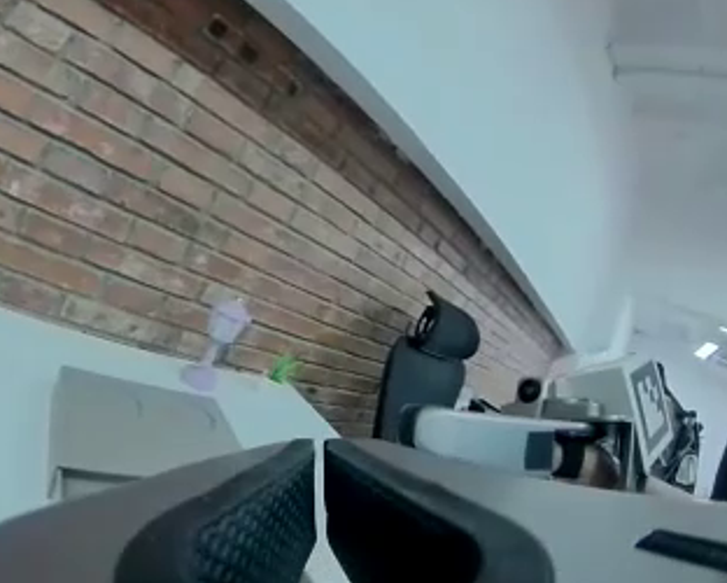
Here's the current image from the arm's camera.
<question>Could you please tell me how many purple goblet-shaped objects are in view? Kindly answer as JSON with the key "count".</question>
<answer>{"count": 1}</answer>
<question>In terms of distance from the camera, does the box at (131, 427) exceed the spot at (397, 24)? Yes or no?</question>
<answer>No.</answer>
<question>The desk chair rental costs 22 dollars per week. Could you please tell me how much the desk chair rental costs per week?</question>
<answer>The desk chair rental costs 22 dollars per week.</answer>
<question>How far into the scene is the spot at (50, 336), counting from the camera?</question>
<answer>Approximately 45.2 cm.</answer>
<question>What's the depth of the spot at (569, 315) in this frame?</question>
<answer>Approximately 220.8 cm.</answer>
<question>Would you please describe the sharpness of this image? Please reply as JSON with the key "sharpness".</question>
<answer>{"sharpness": "slightly blurry"}</answer>
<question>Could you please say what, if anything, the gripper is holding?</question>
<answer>Nothing</answer>
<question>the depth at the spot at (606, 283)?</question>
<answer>Approximately 282.5 cm.</answer>
